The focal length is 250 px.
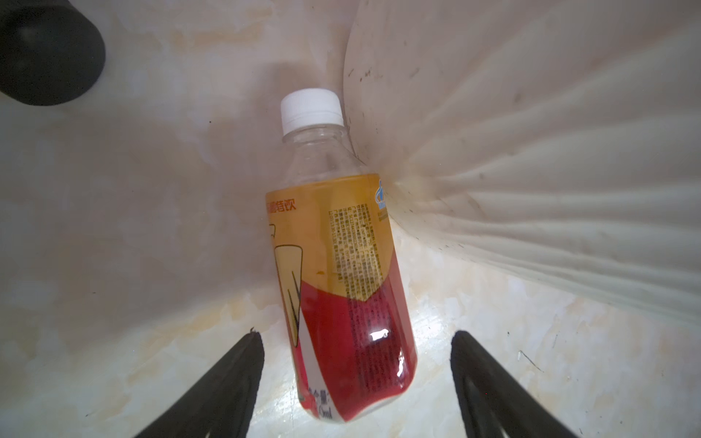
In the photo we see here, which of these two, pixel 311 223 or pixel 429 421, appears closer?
pixel 311 223

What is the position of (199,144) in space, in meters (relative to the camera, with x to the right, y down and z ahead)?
(-0.081, -0.033, 0.129)

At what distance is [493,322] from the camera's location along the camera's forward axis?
0.190 metres

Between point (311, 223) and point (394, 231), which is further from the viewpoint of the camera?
point (394, 231)

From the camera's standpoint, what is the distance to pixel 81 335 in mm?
111

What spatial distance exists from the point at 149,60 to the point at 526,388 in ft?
1.081

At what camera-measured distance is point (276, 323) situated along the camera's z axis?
0.139m

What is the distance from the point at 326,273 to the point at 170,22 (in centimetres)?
14.5

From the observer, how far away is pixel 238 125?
0.444ft

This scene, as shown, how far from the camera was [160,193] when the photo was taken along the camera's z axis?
0.123 metres

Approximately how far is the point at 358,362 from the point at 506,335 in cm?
16.0

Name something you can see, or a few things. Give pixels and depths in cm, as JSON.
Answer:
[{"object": "orange-red labelled bottle", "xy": [333, 266], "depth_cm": 9.5}, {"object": "floor", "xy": [114, 227], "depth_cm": 11.6}]

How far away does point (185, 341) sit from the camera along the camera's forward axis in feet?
0.408

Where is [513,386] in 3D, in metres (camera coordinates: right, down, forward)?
(0.043, 0.044, 0.066)

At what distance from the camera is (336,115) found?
0.371 ft

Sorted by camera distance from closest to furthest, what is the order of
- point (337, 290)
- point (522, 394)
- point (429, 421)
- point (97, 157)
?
point (522, 394), point (337, 290), point (97, 157), point (429, 421)

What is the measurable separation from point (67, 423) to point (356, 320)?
0.138m

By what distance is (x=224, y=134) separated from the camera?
0.133 meters
